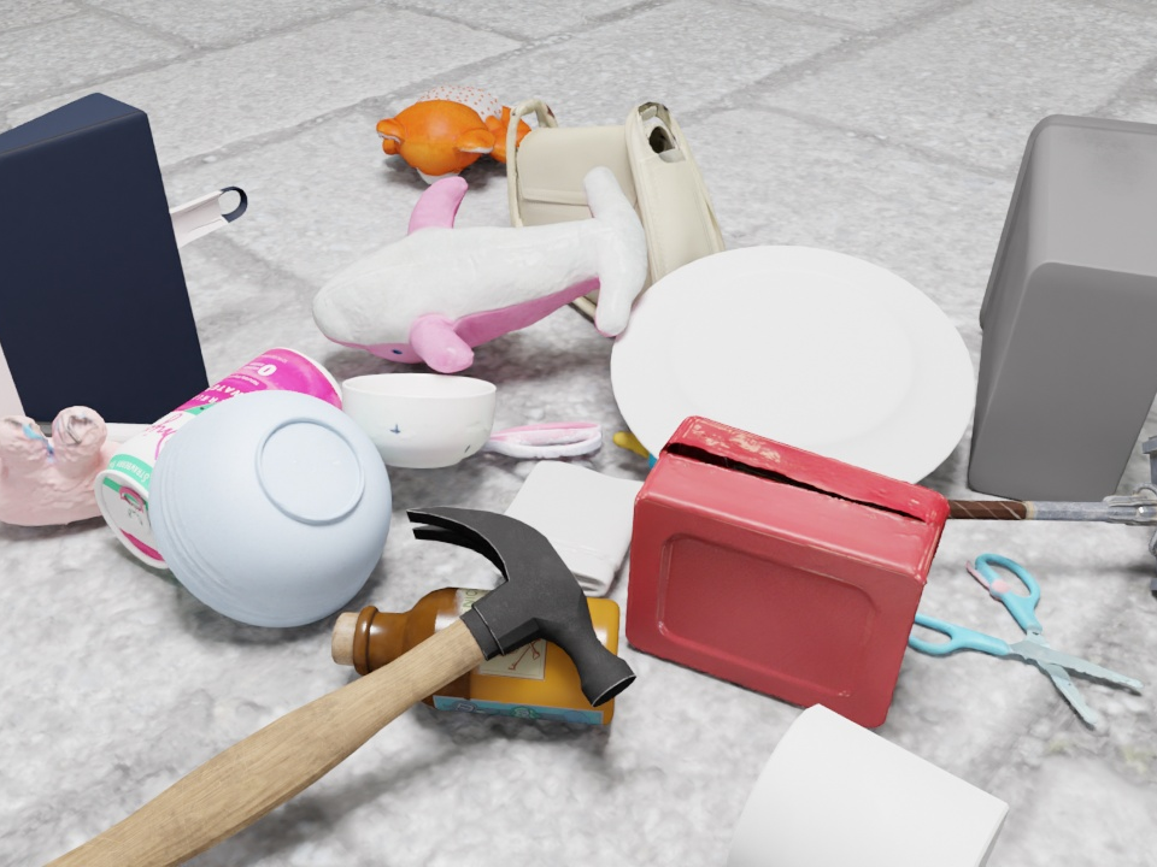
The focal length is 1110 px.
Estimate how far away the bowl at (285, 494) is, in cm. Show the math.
Edges: (148, 508), (391, 508)
Physical size across the line of sight ≈ 14.6 cm
Size in the image = 391 - 148 = 243 px
Distance from the camera = focal length · physical size / size in the image = 1110 · 14.6 / 243 = 66.7 cm
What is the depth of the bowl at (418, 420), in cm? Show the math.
Edges: (342, 407), (495, 407)
Physical size across the line of sight ≈ 10.3 cm
Size in the image = 495 - 342 = 153 px
Distance from the camera = focal length · physical size / size in the image = 1110 · 10.3 / 153 = 74.7 cm
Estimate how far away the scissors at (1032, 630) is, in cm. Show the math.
Edges: (908, 637), (1101, 722)
Physical size across the line of sight ≈ 12.3 cm
Size in the image = √((1101 - 908)² + (722 - 637)²) = 211 px
Distance from the camera = focal length · physical size / size in the image = 1110 · 12.3 / 211 = 64.7 cm
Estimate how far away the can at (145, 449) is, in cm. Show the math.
Edges: (117, 539), (309, 357)
Physical size across the line of sight ≈ 17.9 cm
Size in the image = √((309 - 117)² + (539 - 357)²) = 265 px
Distance from the camera = focal length · physical size / size in the image = 1110 · 17.9 / 265 = 75.0 cm
